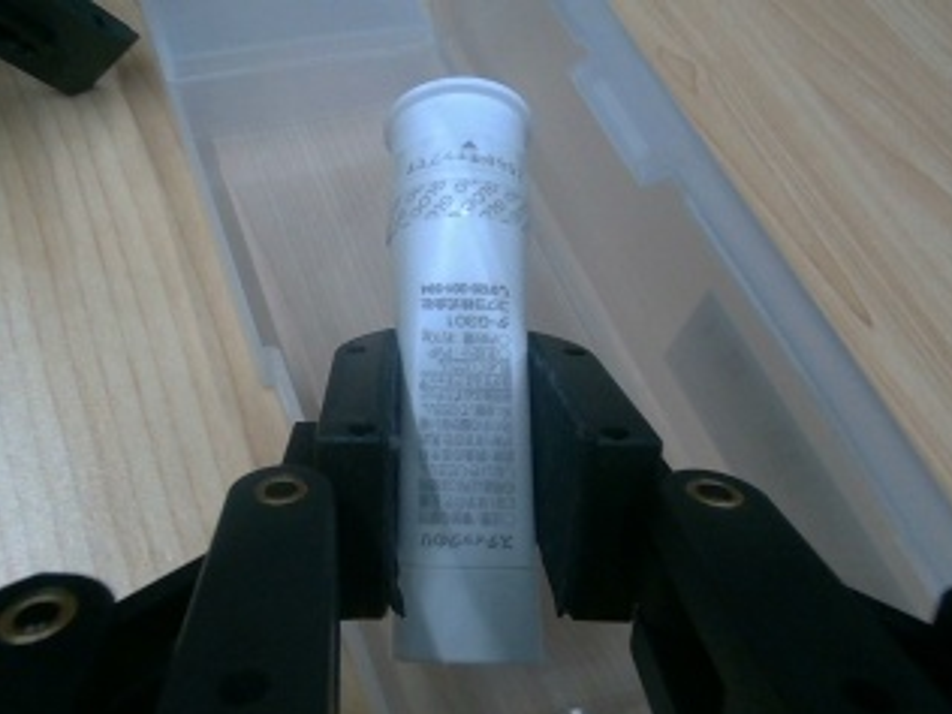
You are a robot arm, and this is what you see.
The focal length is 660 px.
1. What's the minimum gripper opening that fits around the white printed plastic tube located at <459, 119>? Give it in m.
Something like 0.018 metres.
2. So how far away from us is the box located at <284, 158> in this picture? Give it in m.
Depth: 0.176 metres.
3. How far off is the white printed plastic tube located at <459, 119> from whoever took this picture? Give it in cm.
About 10.9 centimetres from the camera.
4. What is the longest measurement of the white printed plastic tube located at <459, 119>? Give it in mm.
91 millimetres, roughly.
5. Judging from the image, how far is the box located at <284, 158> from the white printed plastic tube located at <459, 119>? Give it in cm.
Roughly 7.9 centimetres in a straight line.
